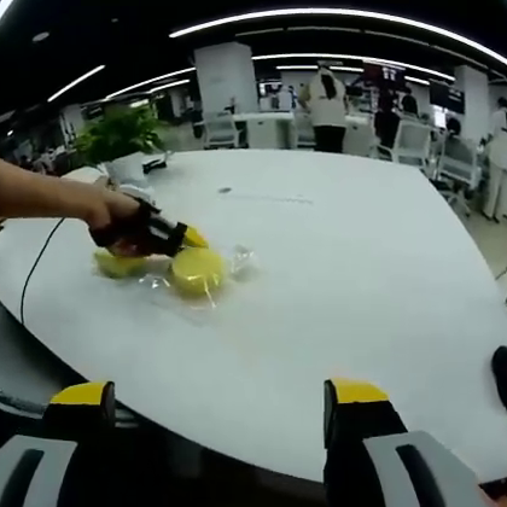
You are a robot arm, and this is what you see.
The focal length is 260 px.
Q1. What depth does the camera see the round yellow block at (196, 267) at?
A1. Seen from the camera, the round yellow block at (196, 267) lies at a depth of 371 mm.

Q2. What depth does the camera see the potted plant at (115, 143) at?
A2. Seen from the camera, the potted plant at (115, 143) lies at a depth of 753 mm.

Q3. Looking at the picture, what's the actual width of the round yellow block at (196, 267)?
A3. The physical width of the round yellow block at (196, 267) comes out to 77 mm.

